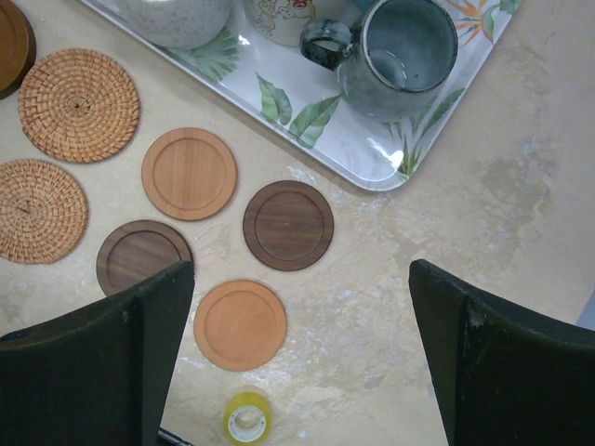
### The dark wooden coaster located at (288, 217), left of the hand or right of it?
left

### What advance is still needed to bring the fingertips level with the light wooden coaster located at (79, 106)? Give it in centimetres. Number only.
22.1

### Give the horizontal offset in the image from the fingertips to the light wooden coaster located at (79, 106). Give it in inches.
8.3 to the left

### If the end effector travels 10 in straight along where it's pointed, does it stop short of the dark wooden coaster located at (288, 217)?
No.

